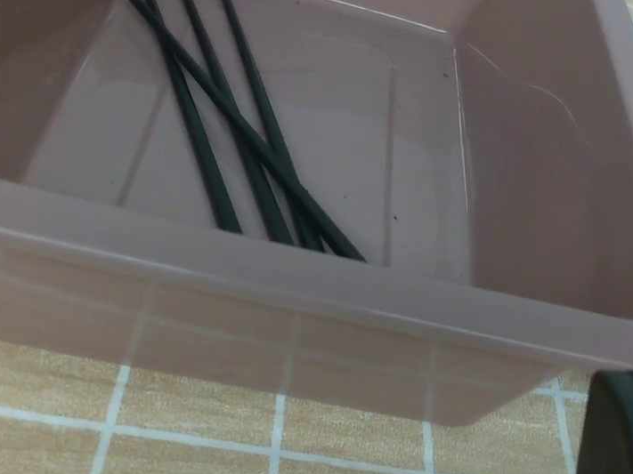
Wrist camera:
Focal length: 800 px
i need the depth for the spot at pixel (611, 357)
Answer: 175 mm
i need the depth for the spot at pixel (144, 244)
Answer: 163 mm
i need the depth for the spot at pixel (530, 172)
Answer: 291 mm
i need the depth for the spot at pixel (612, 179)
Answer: 237 mm
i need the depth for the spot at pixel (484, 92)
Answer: 357 mm
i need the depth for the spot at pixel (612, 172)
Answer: 238 mm
